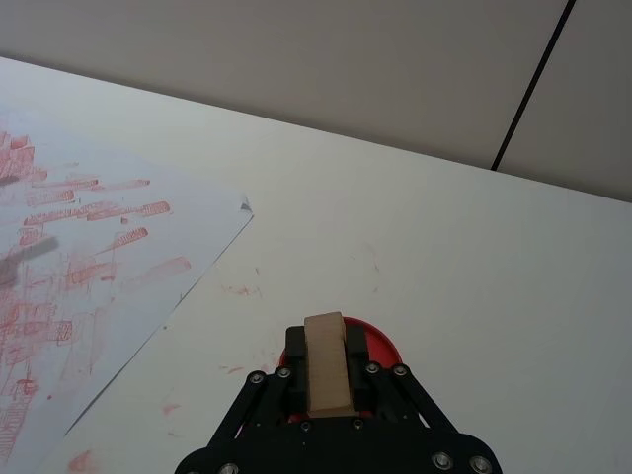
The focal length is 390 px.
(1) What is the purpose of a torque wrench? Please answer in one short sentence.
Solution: A torque wrench is used to tighten a fastener to a specified torque.
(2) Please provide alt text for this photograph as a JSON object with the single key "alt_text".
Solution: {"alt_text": "A black robotic gripper holds a wooden block above a white surface, beside a sheet of paper covered in reddish marks."}
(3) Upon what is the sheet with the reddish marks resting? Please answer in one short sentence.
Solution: The marked sheet is resting on a white surface.
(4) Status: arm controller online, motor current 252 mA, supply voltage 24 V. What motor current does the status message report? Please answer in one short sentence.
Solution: The reported motor current is 252 mA.
(5) What's the camera depth reading for the point seen at (325,368)? A rough figure will do.
Solution: About 15 centimetres.
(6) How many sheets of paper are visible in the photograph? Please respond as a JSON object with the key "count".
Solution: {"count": 1}
